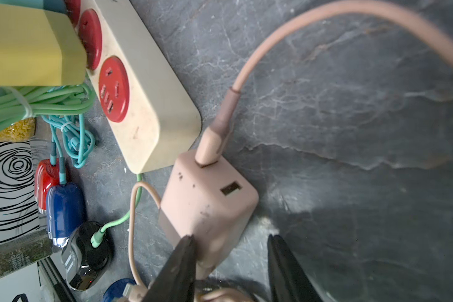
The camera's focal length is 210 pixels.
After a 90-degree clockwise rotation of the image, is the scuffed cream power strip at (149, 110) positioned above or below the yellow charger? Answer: Below.
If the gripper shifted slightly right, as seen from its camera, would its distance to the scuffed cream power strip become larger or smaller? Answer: Larger.
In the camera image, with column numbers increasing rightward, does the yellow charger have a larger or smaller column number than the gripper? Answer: Smaller.
